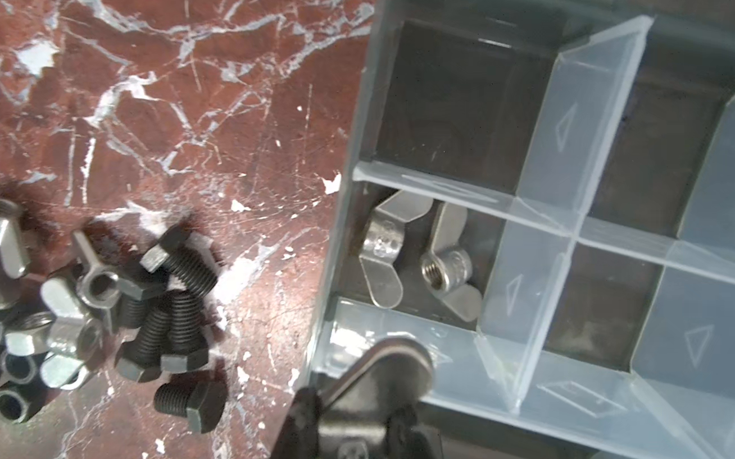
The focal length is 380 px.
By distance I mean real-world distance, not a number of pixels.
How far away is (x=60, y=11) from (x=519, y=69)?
0.21 meters

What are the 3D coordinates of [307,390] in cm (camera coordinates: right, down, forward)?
(-1.5, 3.5, 9.4)

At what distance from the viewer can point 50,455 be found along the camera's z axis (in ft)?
0.75

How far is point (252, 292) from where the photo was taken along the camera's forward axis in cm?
19.7

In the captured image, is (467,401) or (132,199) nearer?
(467,401)

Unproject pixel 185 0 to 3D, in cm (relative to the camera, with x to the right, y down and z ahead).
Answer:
(-8.4, -9.8, 16.1)

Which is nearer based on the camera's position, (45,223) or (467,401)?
(467,401)

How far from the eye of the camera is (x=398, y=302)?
178mm

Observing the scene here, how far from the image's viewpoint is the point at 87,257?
180mm

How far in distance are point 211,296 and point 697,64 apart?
0.23m

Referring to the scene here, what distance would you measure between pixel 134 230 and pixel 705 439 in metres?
0.26

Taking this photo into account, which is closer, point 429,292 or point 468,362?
point 468,362

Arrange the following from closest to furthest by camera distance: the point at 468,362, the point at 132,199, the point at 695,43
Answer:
the point at 695,43
the point at 468,362
the point at 132,199

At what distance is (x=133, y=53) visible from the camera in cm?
16.8

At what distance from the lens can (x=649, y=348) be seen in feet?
0.60

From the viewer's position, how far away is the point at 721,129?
0.16 meters

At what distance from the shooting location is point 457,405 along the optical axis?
14.0 cm

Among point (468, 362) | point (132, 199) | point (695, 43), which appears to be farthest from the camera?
point (132, 199)

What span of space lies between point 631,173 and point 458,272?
0.09 m

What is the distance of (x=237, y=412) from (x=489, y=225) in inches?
6.47

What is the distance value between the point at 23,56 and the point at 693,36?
27.6cm

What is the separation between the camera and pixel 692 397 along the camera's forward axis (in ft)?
0.52

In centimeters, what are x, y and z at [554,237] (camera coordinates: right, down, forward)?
(6.4, 0.2, 13.5)
